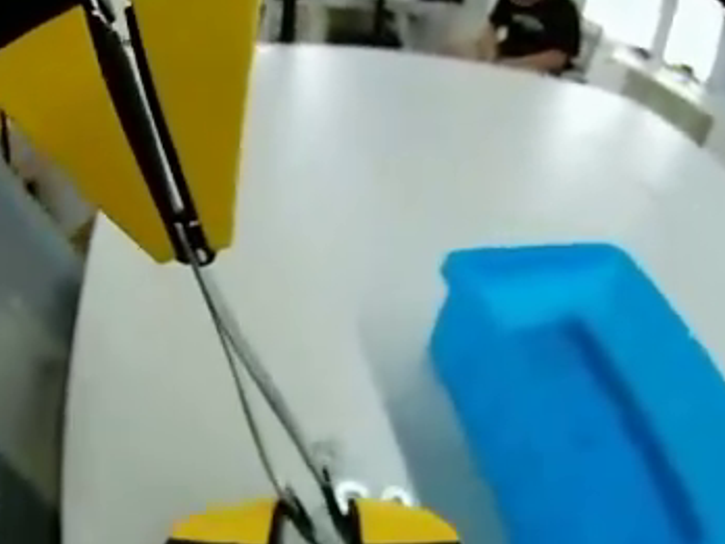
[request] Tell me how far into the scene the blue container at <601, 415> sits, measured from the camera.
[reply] 0.196 metres.
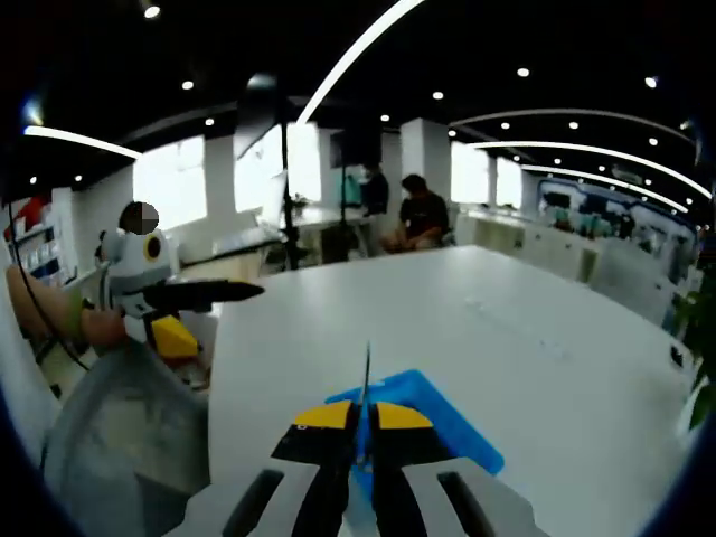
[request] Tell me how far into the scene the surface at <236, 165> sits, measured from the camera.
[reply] 3.285 metres.
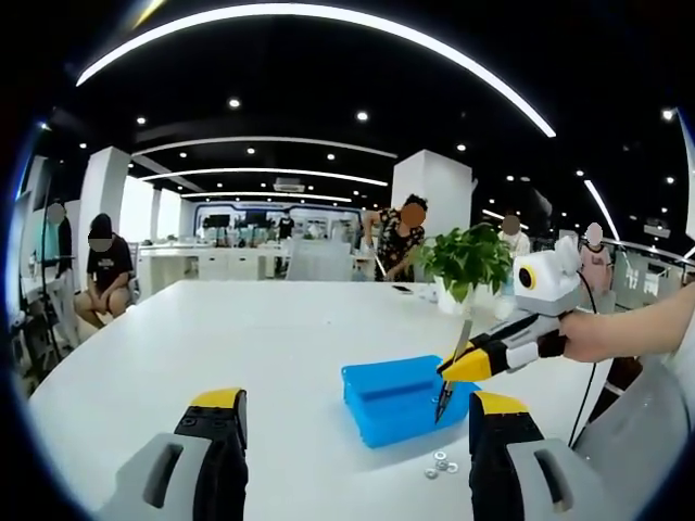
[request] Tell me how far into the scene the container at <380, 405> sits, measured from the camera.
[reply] 0.303 metres.
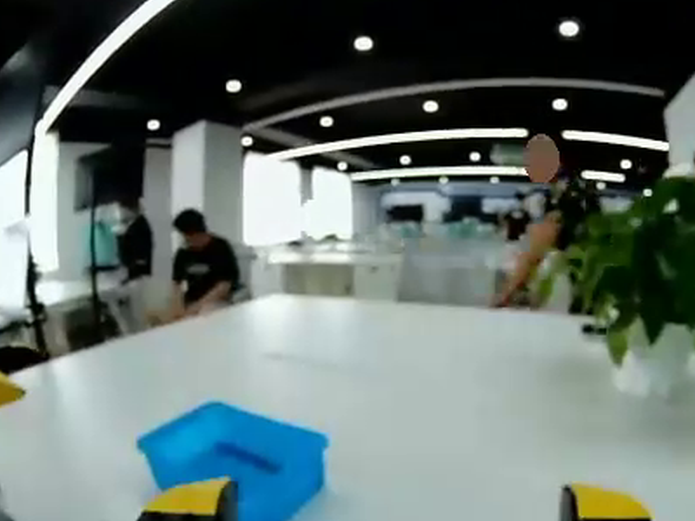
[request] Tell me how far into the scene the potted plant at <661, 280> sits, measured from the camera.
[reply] 0.334 metres.
